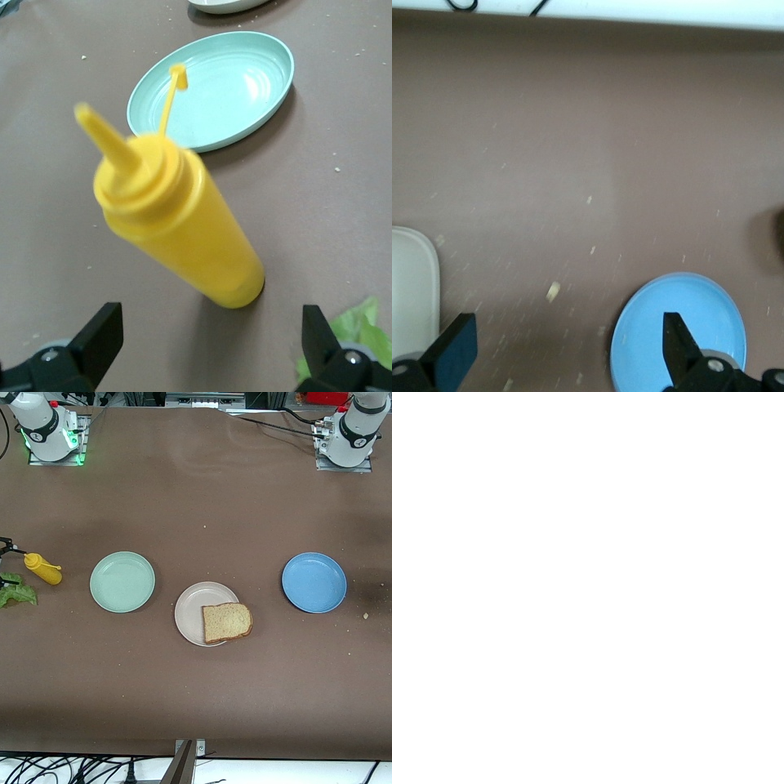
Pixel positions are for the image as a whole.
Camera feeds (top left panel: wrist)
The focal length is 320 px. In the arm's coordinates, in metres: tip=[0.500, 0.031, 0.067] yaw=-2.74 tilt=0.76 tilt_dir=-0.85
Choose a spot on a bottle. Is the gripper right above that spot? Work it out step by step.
Bottle: at (186, 229)
Where the gripper would land: (249, 336)
Gap right in the image ≈ 0.005 m (as if seen from straight overhead; perspective puts the point's pixel left of the landing spot)
Gap up in the image ≈ 0.022 m
Image right, in the arm's axes = (cos(yaw), sin(yaw)) = (cos(-2.74), sin(-2.74)) = (-0.920, -0.391)
Image up, in the arm's axes = (-sin(yaw), cos(yaw)) = (0.391, -0.920)
Move = gap right × image right + gap up × image up = 0.005 × (-0.920, -0.391) + 0.022 × (0.391, -0.920) = (0.004, -0.022) m
Target = tip + move = (0.500, 0.031) + (0.004, -0.022) = (0.504, 0.009) m
Length of the move = √(0.004² + (-0.022)²) = 0.022 m
Lined up (within 0.02 m)? 0.022 ≥ 0.02, so no
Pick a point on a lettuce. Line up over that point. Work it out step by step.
Lettuce: at (365, 335)
Where the gripper would land: (249, 336)
Gap right in the image ≈ 0.076 m
Gap up in the image ≈ -0.006 m
Image right, in the arm's axes = (cos(yaw), sin(yaw)) = (cos(-2.74), sin(-2.74)) = (-0.920, -0.391)
Image up, in the arm's axes = (-sin(yaw), cos(yaw)) = (0.391, -0.920)
Move = gap right × image right + gap up × image up = 0.076 × (-0.920, -0.391) + (-0.006) × (0.391, -0.920) = (-0.072, -0.024) m
Target = tip + move = (0.500, 0.031) + (-0.072, -0.024) = (0.428, 0.007) m
Length of the move = √((-0.072)² + (-0.024)²) = 0.076 m
Lined up before moving (within 0.02 m)? 0.076 ≥ 0.02, so no
